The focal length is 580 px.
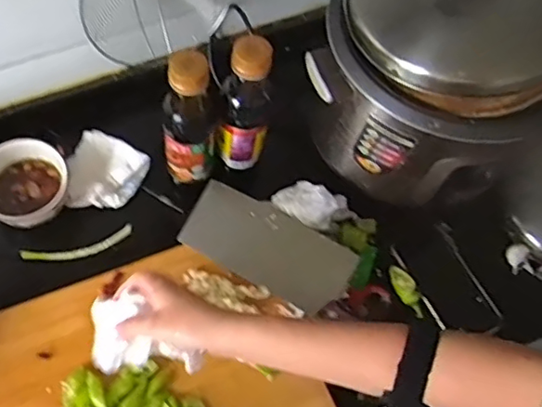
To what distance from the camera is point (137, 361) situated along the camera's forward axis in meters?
0.537

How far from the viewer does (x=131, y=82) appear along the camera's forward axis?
819 mm

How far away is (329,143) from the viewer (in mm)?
788

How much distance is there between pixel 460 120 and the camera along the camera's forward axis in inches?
24.83

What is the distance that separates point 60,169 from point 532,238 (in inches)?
24.89

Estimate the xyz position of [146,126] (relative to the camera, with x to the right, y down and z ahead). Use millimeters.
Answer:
(-188, -115, 849)

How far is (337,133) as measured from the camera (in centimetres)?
75.1

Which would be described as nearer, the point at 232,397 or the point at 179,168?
the point at 232,397

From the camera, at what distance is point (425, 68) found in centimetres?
58.3

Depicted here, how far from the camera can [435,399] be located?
0.460m

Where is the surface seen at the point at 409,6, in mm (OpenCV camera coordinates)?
(145, -210, 639)

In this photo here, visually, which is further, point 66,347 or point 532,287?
point 532,287

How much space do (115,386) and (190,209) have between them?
0.803 ft

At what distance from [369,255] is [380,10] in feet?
1.038

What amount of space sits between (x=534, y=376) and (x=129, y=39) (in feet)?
1.825

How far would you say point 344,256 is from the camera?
75.3 cm

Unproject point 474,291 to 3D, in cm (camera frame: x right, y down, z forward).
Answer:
(25.5, 11.1, 78.9)

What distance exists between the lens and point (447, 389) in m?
0.454

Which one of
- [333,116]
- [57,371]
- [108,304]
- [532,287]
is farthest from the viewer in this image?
[532,287]

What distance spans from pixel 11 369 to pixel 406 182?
20.45 inches

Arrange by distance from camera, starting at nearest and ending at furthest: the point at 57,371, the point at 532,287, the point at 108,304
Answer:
the point at 108,304
the point at 57,371
the point at 532,287

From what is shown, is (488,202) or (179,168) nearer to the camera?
(179,168)

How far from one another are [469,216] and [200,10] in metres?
0.457
